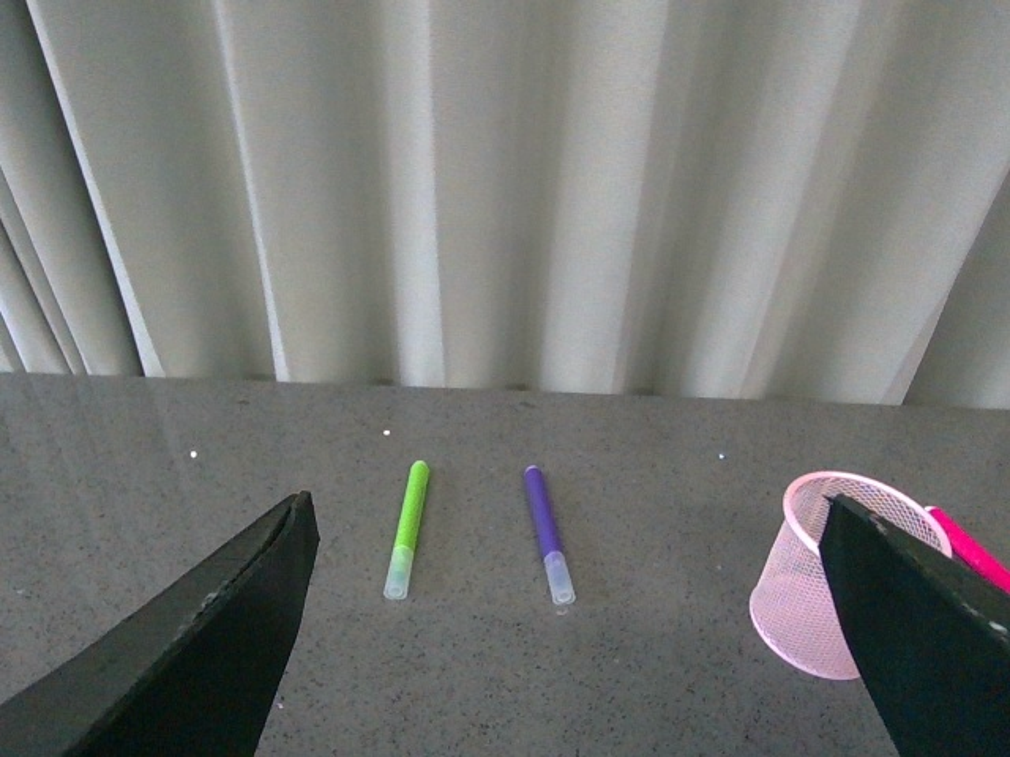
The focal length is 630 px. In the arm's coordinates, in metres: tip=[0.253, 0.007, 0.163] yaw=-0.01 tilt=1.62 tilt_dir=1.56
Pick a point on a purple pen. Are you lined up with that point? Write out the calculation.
Purple pen: at (548, 535)
Going straight down, the gripper lands: below the image
Error right in the image ≈ 0.031 m
Error up in the image ≈ 0.288 m
Image right, in the arm's axes = (cos(yaw), sin(yaw)) = (cos(-0.01), sin(-0.01)) = (1.000, -0.010)
Image up, in the arm's axes = (-sin(yaw), cos(yaw)) = (0.010, 1.000)
Move = error right * image right + error up * image up = 0.031 * (1.000, -0.010) + 0.288 * (0.010, 1.000) = (0.034, 0.288) m
New position = tip + move = (0.253, 0.007) + (0.034, 0.288) = (0.287, 0.295) m
Length of the move = sqrt(0.034^2 + 0.288^2) = 0.290 m
Lined up (within 0.02 m)? 0.290 >= 0.02, so no
